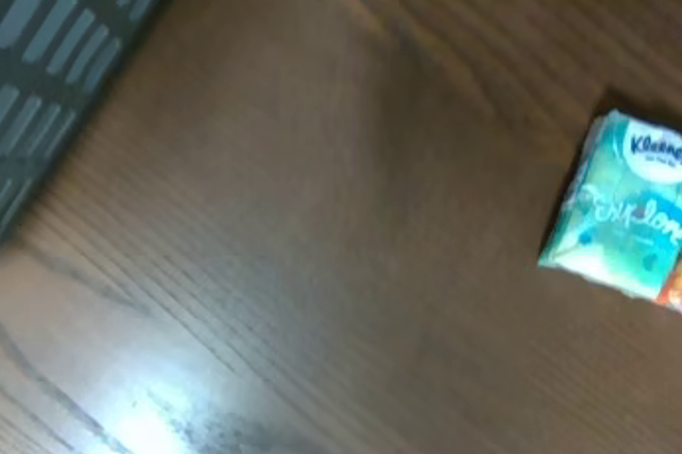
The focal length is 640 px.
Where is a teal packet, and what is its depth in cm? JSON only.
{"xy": [647, 166], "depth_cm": 28.1}
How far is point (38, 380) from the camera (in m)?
0.336
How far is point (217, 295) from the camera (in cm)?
32.6
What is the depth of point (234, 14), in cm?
31.0
